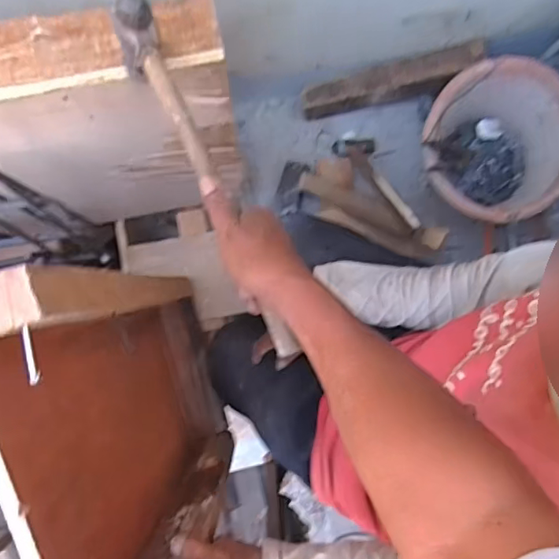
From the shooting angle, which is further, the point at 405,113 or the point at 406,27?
the point at 405,113

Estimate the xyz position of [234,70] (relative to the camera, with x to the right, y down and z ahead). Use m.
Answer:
(-0.066, -0.310, 0.882)

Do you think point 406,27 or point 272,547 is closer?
point 272,547

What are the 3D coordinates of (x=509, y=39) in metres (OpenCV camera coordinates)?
(0.411, -0.413, 0.999)

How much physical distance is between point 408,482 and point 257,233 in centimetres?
24.5

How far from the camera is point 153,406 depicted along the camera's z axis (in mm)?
686

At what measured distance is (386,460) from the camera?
30.8cm

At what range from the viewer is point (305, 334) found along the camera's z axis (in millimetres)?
403

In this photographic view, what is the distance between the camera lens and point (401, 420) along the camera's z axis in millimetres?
319

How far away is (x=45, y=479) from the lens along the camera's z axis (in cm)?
37.7

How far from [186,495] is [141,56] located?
1.611 ft

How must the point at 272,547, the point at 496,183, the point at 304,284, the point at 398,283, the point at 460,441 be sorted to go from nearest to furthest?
the point at 460,441, the point at 304,284, the point at 272,547, the point at 398,283, the point at 496,183

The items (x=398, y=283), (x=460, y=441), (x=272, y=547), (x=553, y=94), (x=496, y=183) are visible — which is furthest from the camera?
(x=496, y=183)

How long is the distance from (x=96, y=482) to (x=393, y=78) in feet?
2.64

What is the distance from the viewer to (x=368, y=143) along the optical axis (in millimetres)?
1035

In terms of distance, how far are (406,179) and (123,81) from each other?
61.9 cm

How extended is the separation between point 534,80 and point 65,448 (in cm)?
88.5

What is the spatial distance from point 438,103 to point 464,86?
4.6cm

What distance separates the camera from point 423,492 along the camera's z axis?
0.945ft

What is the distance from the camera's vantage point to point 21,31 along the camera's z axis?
573 millimetres

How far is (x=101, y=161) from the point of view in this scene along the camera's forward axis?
736 millimetres

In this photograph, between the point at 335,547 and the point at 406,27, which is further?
the point at 406,27

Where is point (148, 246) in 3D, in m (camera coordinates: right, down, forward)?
(-0.230, -0.049, 0.966)
